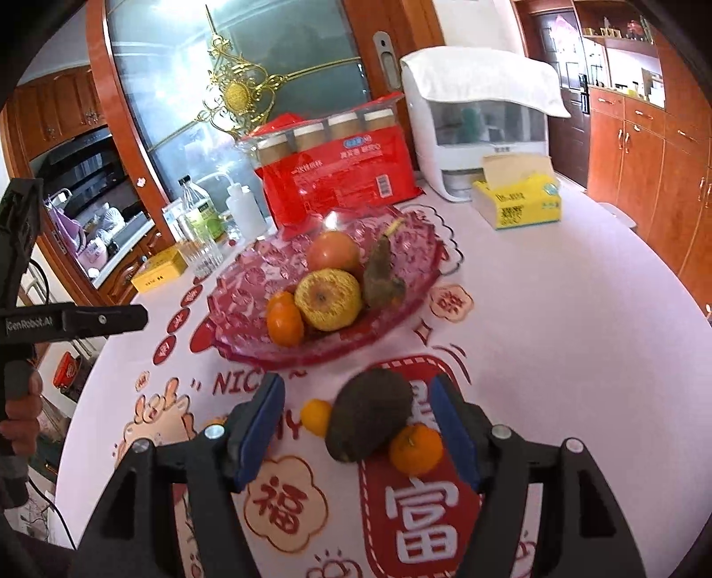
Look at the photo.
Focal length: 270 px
the point at (x=531, y=295) vs the point at (x=461, y=248) farther = The point at (x=461, y=248).
camera proximity the point at (x=248, y=297) vs the point at (x=370, y=355) = The point at (x=370, y=355).
the point at (x=347, y=238) distance to camera = 32.5 centimeters.
depth reading for the point at (x=374, y=527) = 15.4 centimeters.
the point at (x=188, y=396) range from camera = 28.6 centimeters.
the point at (x=248, y=297) distance from the point at (x=347, y=238) = 14.8 centimeters.
